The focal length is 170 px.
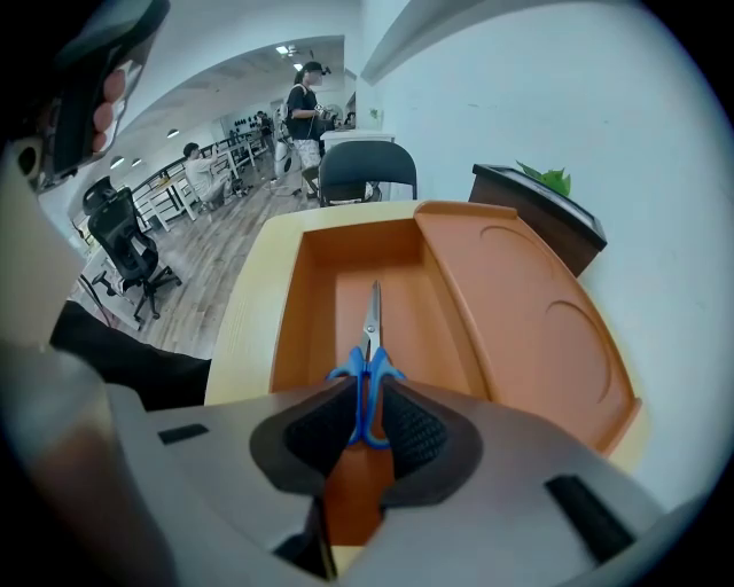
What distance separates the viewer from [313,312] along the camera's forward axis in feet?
0.59

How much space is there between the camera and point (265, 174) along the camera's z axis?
288.1cm

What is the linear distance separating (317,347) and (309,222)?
244mm

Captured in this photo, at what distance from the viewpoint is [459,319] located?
0.463 ft

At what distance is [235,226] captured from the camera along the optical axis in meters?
1.69

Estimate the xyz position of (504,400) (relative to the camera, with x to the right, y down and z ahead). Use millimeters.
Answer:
(73, 59, 72)

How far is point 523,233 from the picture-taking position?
0.514 ft

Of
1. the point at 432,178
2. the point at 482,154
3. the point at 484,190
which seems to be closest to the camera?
the point at 484,190

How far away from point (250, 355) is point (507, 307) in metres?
0.23

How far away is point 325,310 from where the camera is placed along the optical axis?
183mm

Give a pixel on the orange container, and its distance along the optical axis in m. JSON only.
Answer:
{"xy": [530, 327], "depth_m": 0.095}

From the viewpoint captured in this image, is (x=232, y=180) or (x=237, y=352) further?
(x=232, y=180)

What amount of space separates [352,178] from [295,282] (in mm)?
761

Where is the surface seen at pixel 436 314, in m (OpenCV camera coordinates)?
(0.069, 0.023, 0.173)

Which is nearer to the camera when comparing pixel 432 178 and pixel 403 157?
pixel 403 157

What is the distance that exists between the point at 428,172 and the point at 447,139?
0.25 metres

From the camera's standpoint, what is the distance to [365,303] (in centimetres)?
18.5

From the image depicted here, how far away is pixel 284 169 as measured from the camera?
247.9 centimetres
